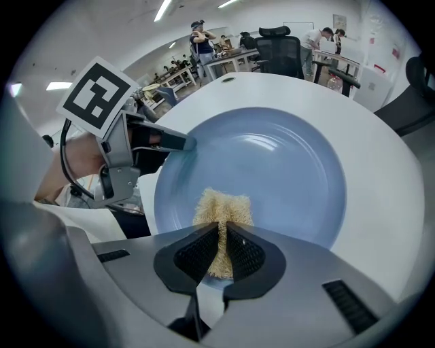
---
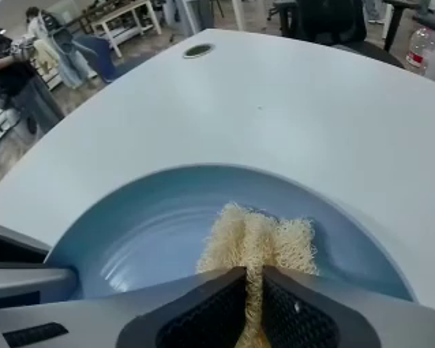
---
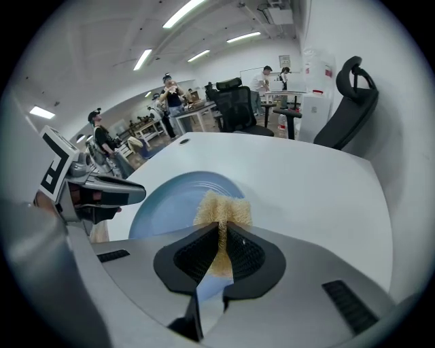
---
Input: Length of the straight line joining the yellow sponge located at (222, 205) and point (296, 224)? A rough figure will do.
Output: 14 cm
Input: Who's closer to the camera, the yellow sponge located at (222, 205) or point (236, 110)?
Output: The yellow sponge located at (222, 205)
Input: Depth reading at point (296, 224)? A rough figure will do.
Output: 14 cm
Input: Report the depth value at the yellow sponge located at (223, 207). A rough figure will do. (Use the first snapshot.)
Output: 12 cm
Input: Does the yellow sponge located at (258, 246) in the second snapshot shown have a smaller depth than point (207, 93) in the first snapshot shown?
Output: Yes
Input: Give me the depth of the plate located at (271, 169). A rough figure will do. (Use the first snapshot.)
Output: 14 cm
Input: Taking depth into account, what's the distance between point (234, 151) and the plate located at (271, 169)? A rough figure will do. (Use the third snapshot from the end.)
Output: 7 cm
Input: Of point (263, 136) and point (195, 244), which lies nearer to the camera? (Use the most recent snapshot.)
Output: Point (195, 244)
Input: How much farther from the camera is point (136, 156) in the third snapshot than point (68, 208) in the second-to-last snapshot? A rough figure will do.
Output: 275 cm
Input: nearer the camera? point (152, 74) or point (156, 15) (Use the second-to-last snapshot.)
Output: Point (152, 74)
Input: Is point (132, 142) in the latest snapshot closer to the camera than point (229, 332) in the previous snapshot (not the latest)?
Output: No
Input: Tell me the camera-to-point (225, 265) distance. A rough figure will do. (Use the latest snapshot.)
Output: 10 cm
